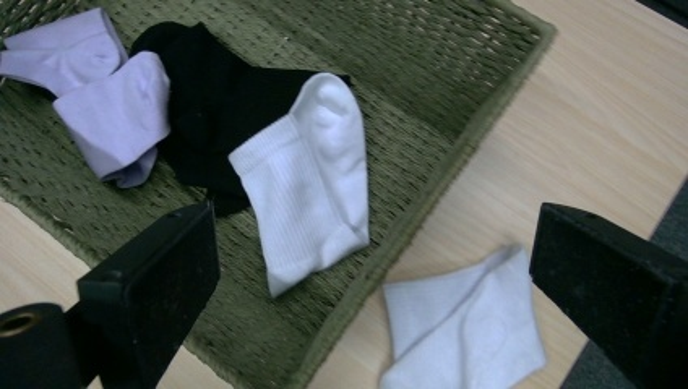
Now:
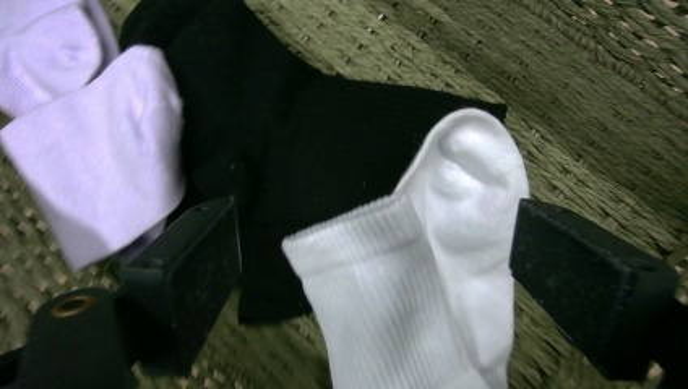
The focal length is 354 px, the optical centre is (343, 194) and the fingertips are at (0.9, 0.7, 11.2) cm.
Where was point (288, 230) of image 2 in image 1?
[231, 149]
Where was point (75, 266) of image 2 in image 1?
[99, 175]
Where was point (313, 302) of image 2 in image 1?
[248, 189]
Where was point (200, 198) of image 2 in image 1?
[181, 135]
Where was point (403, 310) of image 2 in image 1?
[297, 182]
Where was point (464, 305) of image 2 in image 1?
[339, 190]
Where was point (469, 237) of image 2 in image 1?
[337, 147]
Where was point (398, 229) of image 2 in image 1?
[289, 131]
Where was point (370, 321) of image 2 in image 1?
[279, 190]
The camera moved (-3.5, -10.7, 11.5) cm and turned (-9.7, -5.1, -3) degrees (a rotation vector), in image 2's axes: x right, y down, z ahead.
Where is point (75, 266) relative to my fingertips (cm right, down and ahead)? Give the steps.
Match in image 1: (99, 175)
Lens distortion: small
Without the rotation = (99, 175) rotated by (9.7, 5.1, 3) degrees = (140, 105)
Parallax in y = 105 - 266 = -161 px
Pixels from centre = 105 - 194 = -89 px
Depth = (focal length · move down - pixels from centre · move ahead) / parallax = (354 · (-10.7) - (-89) · 11.5) / (-161) = (-3787.8 - (-1023.5)) / (-161) = -2764.3 / (-161) = 17.2 cm
Right of the camera ≈ -13.2 cm
Down from the camera ≈ 3.6 cm
From the fingertips = (right, down, depth) - fingertips = (-13.2, 3.6, 17.2) - (0.9, 0.7, 11.2) = (-14.1, 2.9, 6.0) cm
Is that point where the fingertips would close? no
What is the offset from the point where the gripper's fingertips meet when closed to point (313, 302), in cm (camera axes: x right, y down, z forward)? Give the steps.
Match in image 1: (248, 189)
Lens distortion: small
Without the rotation = (248, 189) rotated by (9.7, 5.1, 3) degrees = (282, 125)
Parallax in y = 125 - 302 = -177 px
Pixels from centre = 125 - 194 = -69 px
Depth = (focal length · move down - pixels from centre · move ahead) / parallax = (354 · (-10.7) - (-69) · 11.5) / (-177) = (-3787.8 - (-793.5)) / (-177) = -2994.3 / (-177) = 16.9 cm
Right of the camera = (x - centre x) · depth / focal length = (313 - 343) · 16.9 / 354 = -1.4 cm
Down from the camera = (y - centre y) · depth / focal length = (302 - 194) · 16.9 / 354 = 5.2 cm
From the fingertips = (right, down, depth) - fingertips = (-1.4, 5.2, 16.9) - (0.9, 0.7, 11.2) = (-2.3, 4.5, 5.7) cm
Is that point where the fingertips would close? no
